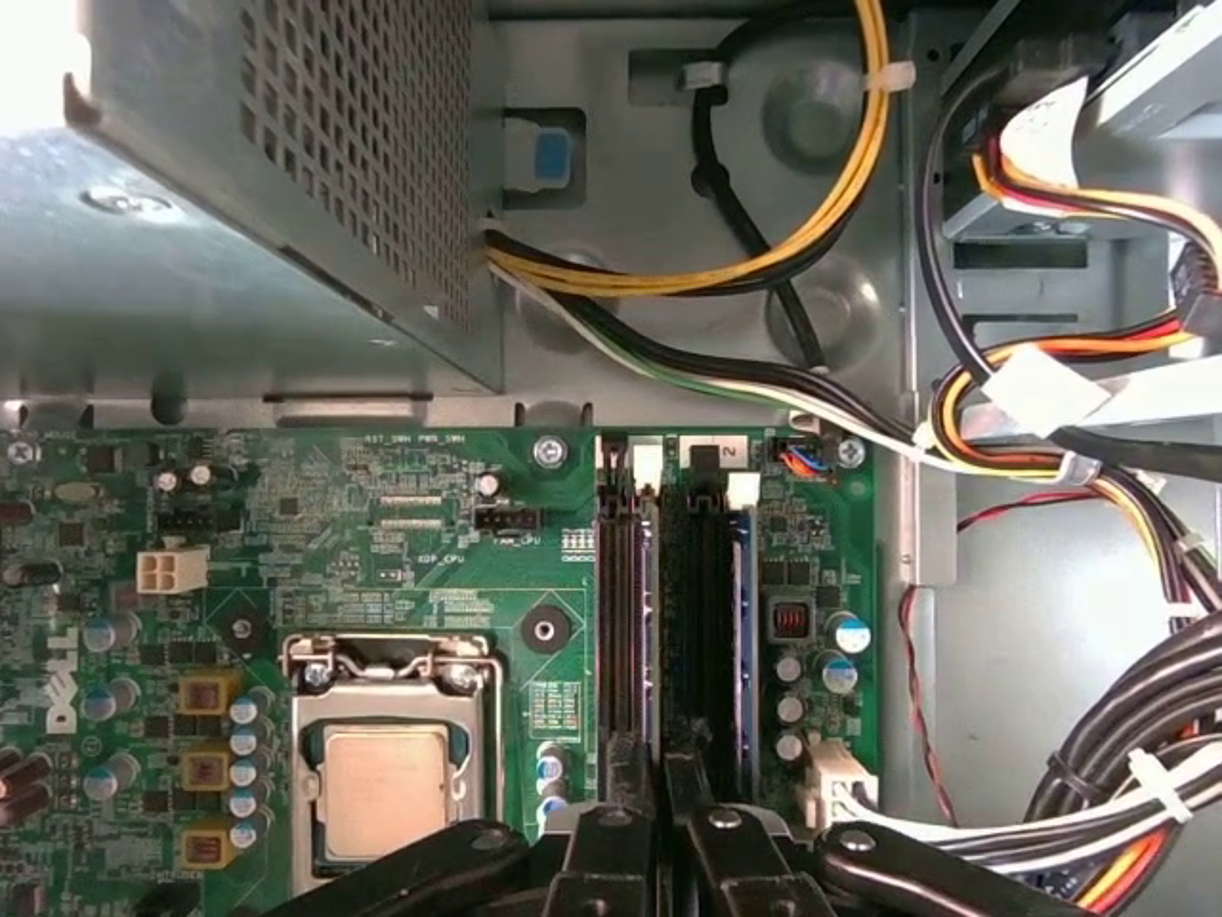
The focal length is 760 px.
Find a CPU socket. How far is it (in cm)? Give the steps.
Pixel: (390, 765)
Edge pixels: (293, 764), (501, 755)
Size in the image = sqrt((501 - 293)^2 + (764 - 755)^2) = 208 px
True size ≈ 5.0 cm
Depth = focal length * true size / size in the image = 760 * 5.0 / 208 = 18.3 cm
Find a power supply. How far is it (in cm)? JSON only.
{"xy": [289, 172], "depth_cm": 7.2}
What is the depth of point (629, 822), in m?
0.100
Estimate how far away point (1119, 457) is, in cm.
12.1
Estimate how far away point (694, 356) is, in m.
0.182
